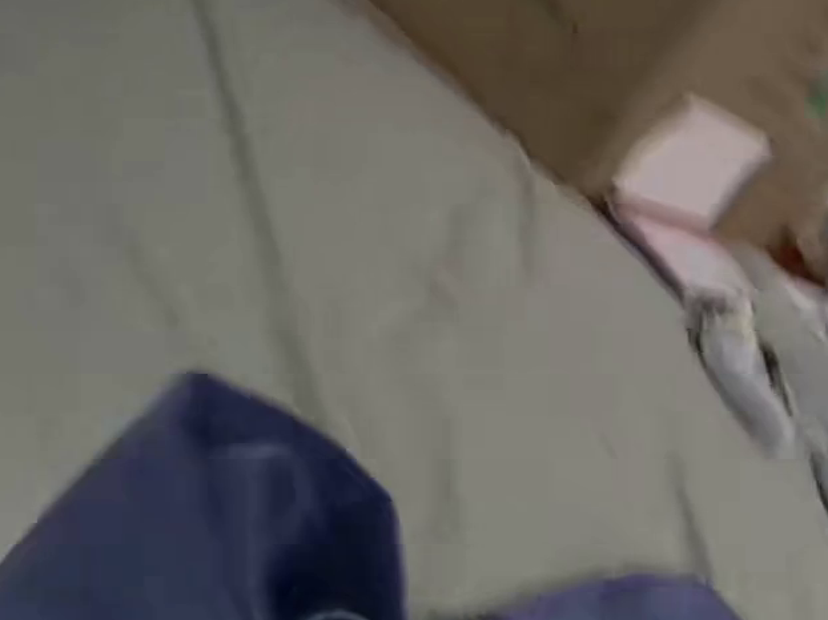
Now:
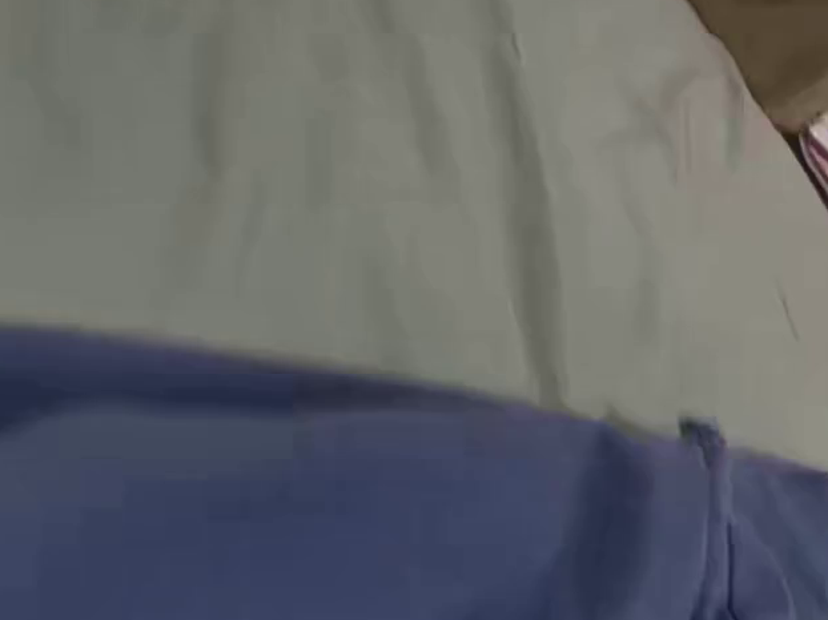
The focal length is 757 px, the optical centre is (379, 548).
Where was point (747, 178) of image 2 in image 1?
[546, 290]
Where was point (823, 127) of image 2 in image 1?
[625, 177]
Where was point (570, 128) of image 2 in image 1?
[356, 356]
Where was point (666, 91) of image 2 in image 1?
[447, 237]
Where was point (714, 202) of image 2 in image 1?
[509, 345]
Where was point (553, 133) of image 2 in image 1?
[340, 374]
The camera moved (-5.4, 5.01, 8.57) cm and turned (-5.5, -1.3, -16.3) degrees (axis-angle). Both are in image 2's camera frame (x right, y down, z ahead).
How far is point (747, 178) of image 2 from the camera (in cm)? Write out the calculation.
Match in image 1: (546, 290)
Lens distortion: too large to triangulate
Estimated depth: about 43.5 cm
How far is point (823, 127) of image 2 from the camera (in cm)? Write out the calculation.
Match in image 1: (625, 177)
Lens distortion: too large to triangulate
Estimated depth: about 59.8 cm
